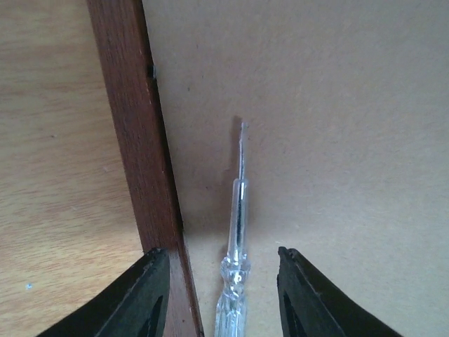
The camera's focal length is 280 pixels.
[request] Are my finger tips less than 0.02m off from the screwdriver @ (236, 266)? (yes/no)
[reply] No.
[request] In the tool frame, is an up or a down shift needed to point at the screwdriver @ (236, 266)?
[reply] Down.
